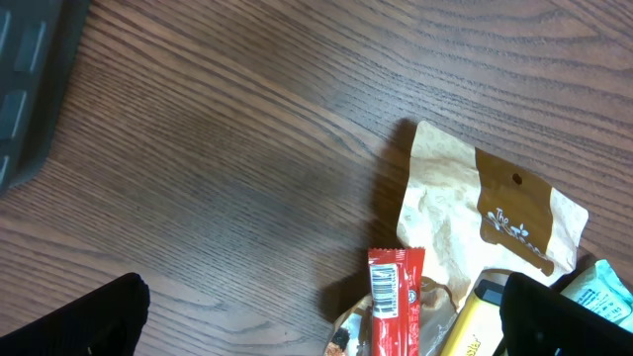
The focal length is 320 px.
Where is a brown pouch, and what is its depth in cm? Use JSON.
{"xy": [489, 218], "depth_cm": 18.4}
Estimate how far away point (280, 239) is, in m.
0.231
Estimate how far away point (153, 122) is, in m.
0.210
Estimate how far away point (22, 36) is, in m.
0.146
